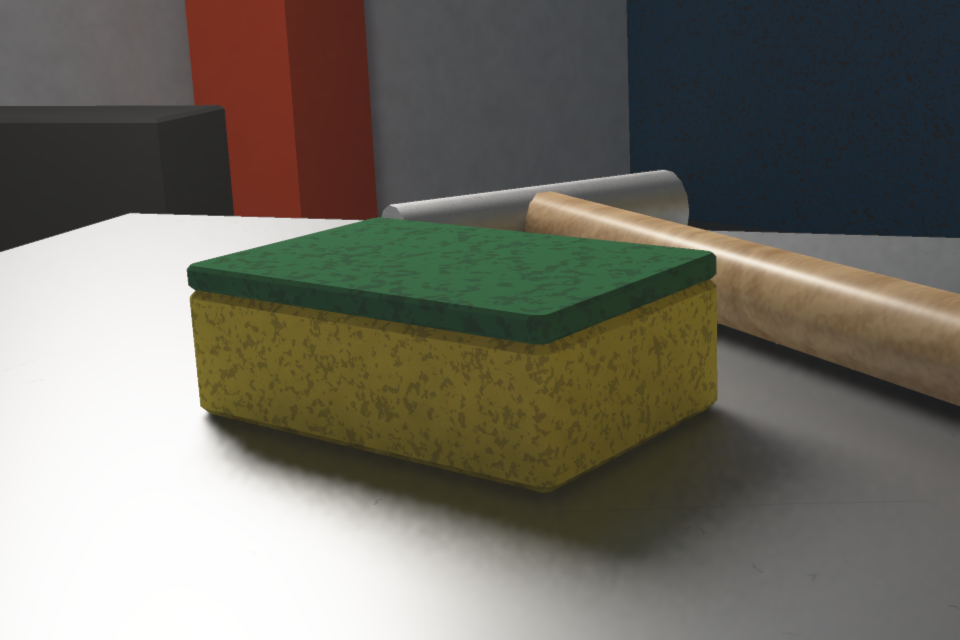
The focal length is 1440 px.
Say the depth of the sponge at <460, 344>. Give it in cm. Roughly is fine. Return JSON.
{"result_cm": 30}

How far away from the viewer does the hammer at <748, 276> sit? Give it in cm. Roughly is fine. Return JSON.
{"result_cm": 38}

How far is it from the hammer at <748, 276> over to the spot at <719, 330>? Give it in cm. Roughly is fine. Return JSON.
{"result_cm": 3}

